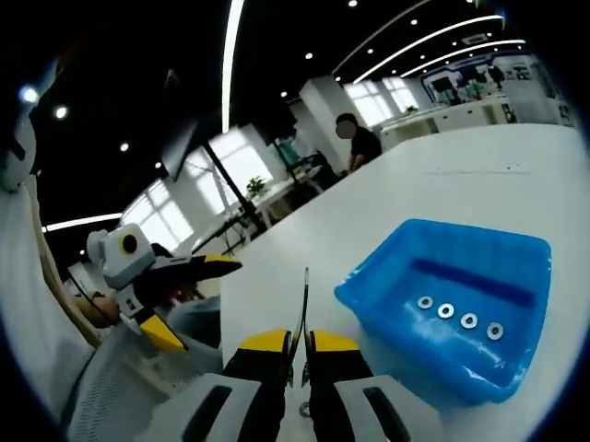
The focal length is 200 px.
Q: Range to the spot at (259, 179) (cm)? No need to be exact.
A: About 311 cm
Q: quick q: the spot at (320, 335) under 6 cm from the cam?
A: No
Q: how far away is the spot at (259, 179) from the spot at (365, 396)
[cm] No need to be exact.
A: About 330 cm
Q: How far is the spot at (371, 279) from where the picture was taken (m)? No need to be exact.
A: About 0.18 m
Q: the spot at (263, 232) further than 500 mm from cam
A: Yes
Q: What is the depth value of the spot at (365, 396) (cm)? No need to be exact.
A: About 4 cm
